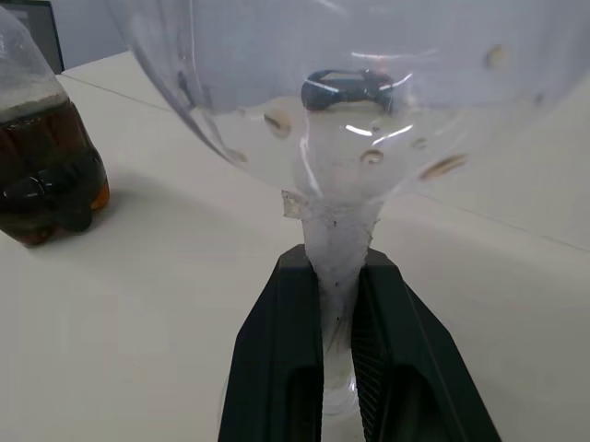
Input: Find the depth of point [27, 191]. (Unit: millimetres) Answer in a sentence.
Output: Point [27, 191] is at a depth of 198 mm.
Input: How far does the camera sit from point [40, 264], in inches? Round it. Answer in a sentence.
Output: The z-distance from the camera to point [40, 264] is 9 in.
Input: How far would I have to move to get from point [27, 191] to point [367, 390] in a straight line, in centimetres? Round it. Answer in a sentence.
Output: Point [367, 390] lies at a distance from point [27, 191] of about 21 cm.
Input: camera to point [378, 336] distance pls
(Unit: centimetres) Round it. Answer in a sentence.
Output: The camera is separated from point [378, 336] by 6 cm.
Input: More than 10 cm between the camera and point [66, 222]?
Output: yes
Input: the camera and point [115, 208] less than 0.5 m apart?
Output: yes
